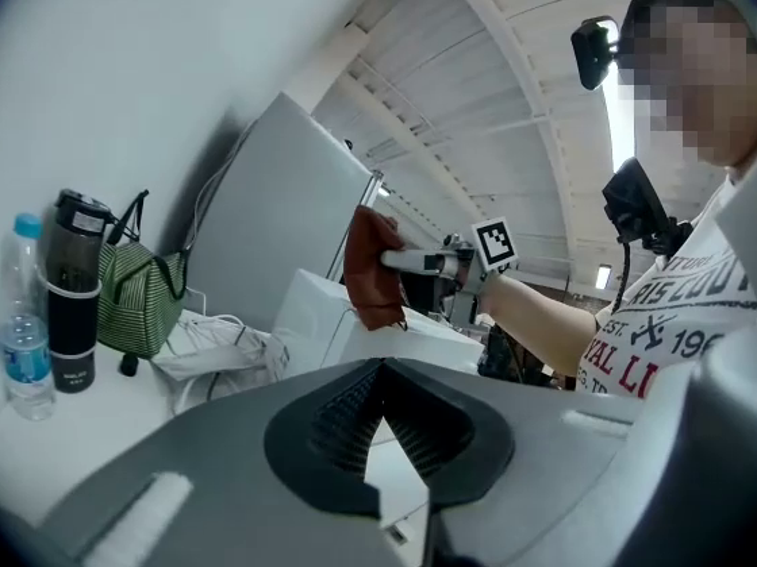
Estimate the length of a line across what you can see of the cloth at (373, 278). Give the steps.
Real size ≈ 15.7 cm
Edge pixels: (373, 330), (375, 211)
Apparent size = √((375 − 373)² + (330 − 211)²) = 119 px
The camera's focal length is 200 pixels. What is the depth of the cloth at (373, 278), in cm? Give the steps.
Distance from the camera = focal length × real size / apparent size = 200 × 15.7 / 119 = 26.4 cm
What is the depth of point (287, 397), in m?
0.066
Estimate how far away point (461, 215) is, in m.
3.799
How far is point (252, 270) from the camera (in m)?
0.605
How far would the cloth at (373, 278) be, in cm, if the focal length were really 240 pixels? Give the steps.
Distance from the camera = focal length × real size / apparent size = 240 × 15.7 / 119 = 31.7 cm
